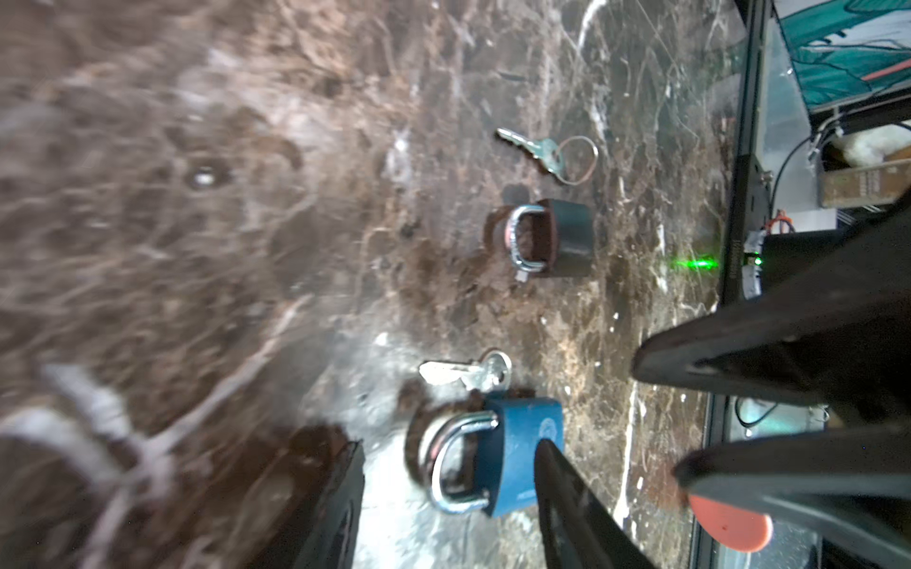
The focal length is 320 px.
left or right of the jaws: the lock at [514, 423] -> right
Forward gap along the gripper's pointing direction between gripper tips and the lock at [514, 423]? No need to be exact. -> 2 centimeters
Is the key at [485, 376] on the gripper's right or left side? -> right
